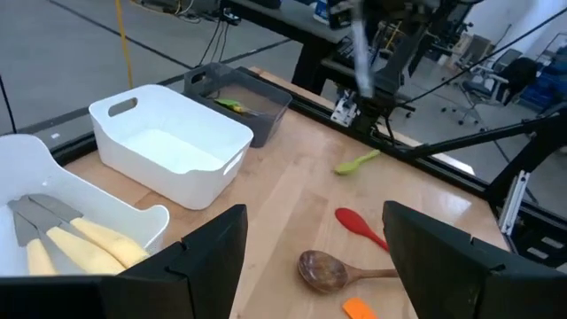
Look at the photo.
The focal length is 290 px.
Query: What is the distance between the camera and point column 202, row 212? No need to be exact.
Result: Depth: 16 in.
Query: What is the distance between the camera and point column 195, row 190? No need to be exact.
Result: Depth: 14 in.
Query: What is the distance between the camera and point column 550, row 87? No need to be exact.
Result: Depth: 164 in.
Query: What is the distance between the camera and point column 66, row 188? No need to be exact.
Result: Depth: 12 in.
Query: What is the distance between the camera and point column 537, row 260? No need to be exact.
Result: Depth: 28 in.
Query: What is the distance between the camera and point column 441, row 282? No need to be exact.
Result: Depth: 3 in.
